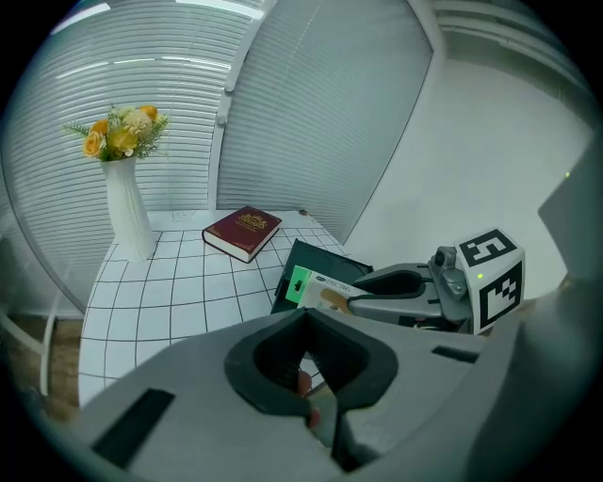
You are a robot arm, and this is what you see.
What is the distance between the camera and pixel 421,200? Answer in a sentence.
It's roughly 77.1 cm from the lens.
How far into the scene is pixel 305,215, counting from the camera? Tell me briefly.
Depth: 74.4 cm.
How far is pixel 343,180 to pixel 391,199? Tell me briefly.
43.8 cm
